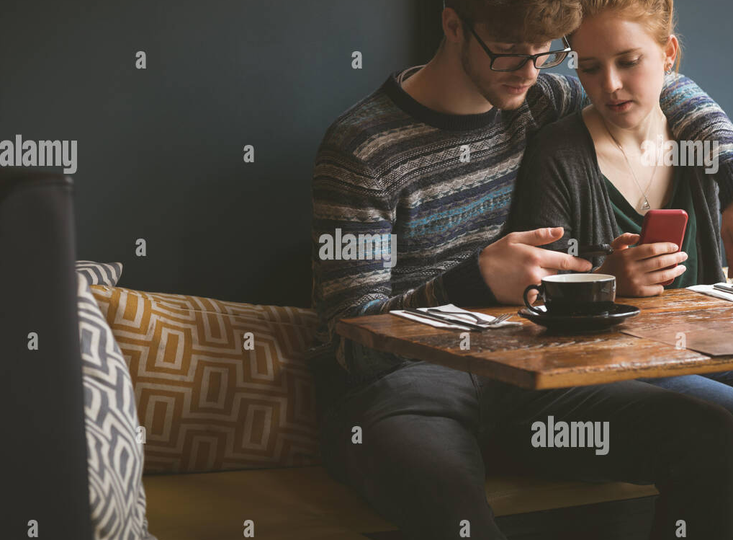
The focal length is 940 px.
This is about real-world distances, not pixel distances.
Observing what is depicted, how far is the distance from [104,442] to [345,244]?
0.72 m

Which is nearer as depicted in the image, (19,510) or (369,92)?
(19,510)

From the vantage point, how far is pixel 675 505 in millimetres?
1590

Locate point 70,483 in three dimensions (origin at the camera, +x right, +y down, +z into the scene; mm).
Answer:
(-369, 266, 1169)

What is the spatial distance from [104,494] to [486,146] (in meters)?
1.17

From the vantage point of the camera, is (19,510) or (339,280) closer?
(19,510)

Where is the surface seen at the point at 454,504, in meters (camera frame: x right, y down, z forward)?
(0.14, 0.37, 1.49)

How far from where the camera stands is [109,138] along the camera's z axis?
7.31 feet

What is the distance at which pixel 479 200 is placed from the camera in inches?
80.3

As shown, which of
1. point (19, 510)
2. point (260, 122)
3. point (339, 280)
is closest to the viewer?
point (19, 510)

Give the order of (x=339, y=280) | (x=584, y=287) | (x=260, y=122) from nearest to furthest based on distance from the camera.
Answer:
(x=584, y=287)
(x=339, y=280)
(x=260, y=122)

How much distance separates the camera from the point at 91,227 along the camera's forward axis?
87.4 inches

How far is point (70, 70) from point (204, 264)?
55 cm

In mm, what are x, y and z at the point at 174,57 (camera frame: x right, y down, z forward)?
(-465, -515, 2284)

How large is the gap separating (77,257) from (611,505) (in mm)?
1349

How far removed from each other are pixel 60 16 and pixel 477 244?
3.58ft

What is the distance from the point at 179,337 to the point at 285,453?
0.33 m

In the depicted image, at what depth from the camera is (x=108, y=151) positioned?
7.31ft

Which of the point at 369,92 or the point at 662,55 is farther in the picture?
the point at 369,92

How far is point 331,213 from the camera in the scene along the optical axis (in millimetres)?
1874

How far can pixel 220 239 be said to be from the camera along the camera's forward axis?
2.36m

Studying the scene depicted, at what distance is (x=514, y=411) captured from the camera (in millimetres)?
1825

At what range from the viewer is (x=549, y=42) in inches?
74.3
